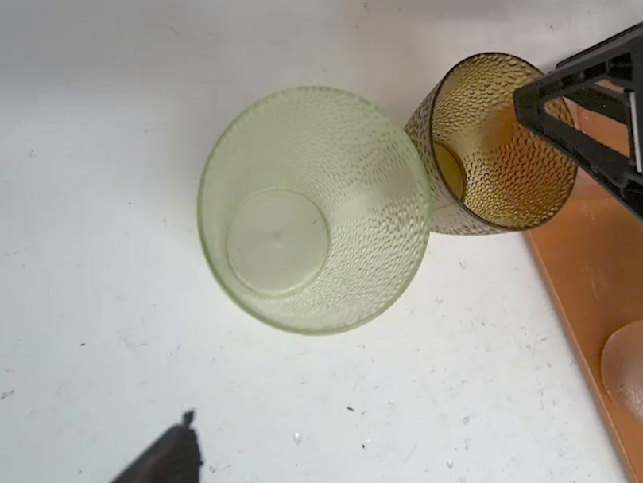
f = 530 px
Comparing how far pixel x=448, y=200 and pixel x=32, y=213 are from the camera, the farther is pixel x=32, y=213.
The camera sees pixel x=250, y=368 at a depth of 29 centimeters.
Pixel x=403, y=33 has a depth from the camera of 32 centimeters.
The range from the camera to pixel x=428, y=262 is 31 centimeters.
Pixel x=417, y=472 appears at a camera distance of 30 centimeters.
